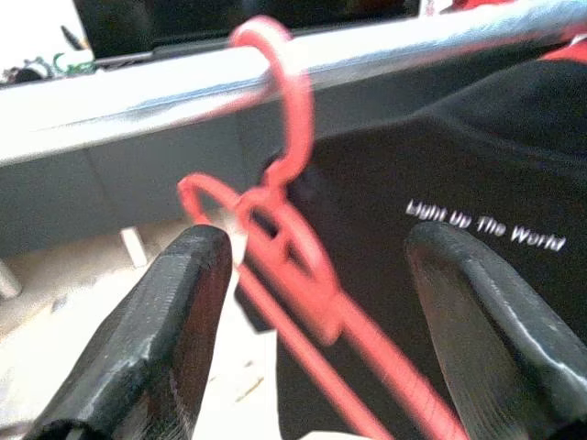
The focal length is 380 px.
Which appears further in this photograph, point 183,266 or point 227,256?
point 227,256

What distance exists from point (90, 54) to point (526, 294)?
1.250 meters

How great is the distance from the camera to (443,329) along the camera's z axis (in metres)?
0.084

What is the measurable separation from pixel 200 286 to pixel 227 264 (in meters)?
0.027

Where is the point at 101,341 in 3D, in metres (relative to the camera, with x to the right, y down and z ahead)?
(-0.031, 0.019, 0.059)

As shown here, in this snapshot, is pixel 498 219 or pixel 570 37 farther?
pixel 498 219

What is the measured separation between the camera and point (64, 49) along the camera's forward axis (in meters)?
1.065

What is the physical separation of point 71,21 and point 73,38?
43 millimetres

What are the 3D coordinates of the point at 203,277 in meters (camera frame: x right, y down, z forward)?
(-0.018, 0.011, 0.073)

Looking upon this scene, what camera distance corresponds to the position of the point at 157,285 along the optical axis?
0.220ft

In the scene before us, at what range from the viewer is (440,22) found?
0.486 feet

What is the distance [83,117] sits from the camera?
0.406 feet

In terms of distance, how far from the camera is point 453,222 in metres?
0.238

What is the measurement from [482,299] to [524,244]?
0.187 metres

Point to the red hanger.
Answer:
(293, 266)

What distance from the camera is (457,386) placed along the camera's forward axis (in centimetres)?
7.7

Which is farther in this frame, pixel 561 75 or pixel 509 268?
pixel 561 75

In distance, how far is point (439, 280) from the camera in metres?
0.083
